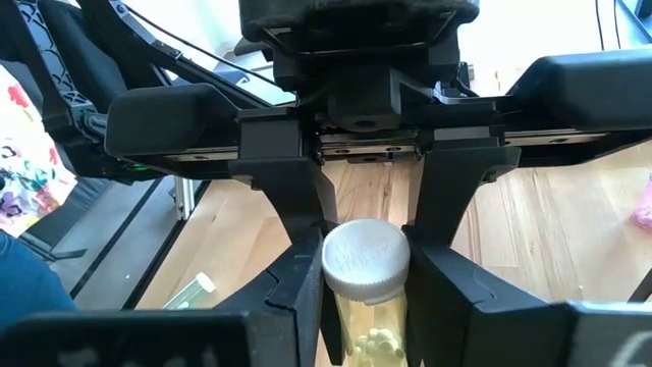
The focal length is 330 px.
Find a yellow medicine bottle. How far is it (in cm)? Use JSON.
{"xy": [365, 305], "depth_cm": 9.0}
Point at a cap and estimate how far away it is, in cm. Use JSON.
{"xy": [365, 259], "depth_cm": 9.1}
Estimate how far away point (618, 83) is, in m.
0.091
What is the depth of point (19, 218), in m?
1.374
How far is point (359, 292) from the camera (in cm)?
8.6
